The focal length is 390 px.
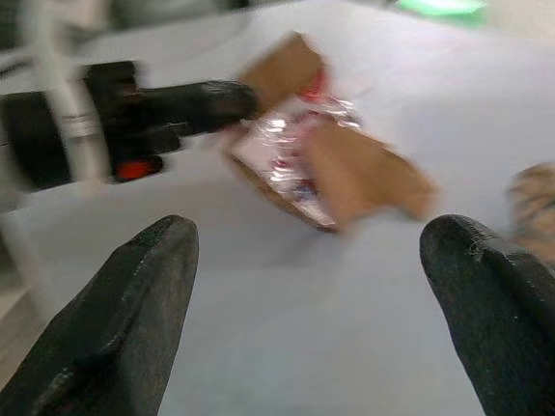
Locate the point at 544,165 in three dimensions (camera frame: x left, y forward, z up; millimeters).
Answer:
(-183, 266, 29)

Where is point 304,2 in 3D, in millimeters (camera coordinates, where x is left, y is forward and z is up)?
(-60, 868, 460)

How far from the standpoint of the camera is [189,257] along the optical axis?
0.312 ft

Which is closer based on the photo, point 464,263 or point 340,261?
point 464,263

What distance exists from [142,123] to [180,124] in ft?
0.07

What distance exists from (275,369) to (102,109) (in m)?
0.15

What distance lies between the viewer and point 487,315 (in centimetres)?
7.2

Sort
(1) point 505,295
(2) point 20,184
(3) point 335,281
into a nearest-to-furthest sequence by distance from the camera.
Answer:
1. (1) point 505,295
2. (2) point 20,184
3. (3) point 335,281

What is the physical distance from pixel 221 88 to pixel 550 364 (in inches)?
8.24

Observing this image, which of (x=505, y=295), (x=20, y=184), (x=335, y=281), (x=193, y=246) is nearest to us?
(x=505, y=295)

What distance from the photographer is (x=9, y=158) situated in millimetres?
178

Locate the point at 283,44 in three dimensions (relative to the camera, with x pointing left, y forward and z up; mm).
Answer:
(-4, 247, 103)

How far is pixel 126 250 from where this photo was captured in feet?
0.24

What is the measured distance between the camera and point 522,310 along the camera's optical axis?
63 mm

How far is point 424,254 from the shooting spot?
0.10m

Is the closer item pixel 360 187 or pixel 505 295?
pixel 505 295

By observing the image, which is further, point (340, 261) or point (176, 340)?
point (340, 261)

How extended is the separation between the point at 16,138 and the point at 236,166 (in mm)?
116

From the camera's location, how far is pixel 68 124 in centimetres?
18.4

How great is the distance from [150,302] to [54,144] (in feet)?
0.49

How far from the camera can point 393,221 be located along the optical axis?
0.28 m

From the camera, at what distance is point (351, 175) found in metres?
0.27

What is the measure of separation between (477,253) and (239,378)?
0.486ft
